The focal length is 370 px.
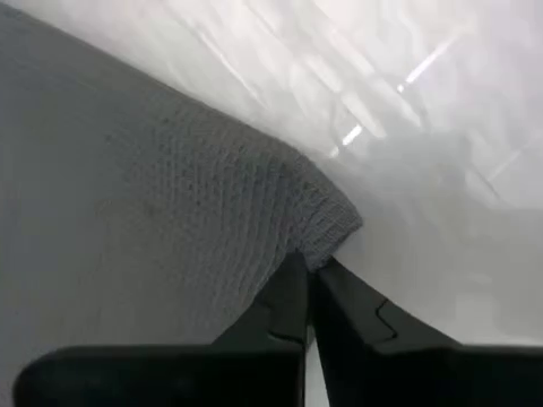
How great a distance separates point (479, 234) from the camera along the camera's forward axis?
120mm

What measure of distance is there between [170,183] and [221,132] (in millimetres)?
31

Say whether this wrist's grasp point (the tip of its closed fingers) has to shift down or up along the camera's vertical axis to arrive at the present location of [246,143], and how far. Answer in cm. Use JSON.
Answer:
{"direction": "up", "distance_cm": 4.2}

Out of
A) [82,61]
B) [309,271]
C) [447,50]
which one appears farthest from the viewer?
[82,61]

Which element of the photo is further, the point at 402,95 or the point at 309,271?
the point at 402,95

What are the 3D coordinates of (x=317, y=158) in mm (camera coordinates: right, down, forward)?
(17, -17, 137)

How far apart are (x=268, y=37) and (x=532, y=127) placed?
9.6cm

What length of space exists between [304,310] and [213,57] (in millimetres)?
117

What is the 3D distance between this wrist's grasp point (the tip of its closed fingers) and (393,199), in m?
0.04

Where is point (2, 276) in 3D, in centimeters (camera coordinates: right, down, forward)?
(-13.6, 3.7, 18.4)

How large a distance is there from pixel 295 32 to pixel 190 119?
0.174 feet

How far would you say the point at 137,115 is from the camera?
15.5cm

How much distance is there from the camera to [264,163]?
134mm

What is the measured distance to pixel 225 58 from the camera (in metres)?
0.15

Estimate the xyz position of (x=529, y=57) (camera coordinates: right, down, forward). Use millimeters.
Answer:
(81, -46, 113)

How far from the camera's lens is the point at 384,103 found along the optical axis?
128 millimetres

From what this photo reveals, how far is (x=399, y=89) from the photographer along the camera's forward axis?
0.13 meters

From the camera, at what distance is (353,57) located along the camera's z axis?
130 mm

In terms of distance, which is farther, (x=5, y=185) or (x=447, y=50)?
(x=5, y=185)

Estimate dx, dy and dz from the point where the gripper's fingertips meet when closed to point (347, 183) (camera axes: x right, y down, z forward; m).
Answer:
(0.016, -0.026, 0.025)

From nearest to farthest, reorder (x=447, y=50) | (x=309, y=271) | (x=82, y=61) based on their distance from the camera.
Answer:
(x=309, y=271) < (x=447, y=50) < (x=82, y=61)

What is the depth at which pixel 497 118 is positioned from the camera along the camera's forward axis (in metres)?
0.12

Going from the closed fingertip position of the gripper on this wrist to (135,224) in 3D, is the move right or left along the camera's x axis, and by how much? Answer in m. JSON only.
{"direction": "left", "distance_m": 0.072}

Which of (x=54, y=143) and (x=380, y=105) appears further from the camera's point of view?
(x=54, y=143)

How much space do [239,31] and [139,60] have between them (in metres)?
0.05

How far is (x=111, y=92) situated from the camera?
159 mm

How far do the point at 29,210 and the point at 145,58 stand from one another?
9.4 centimetres
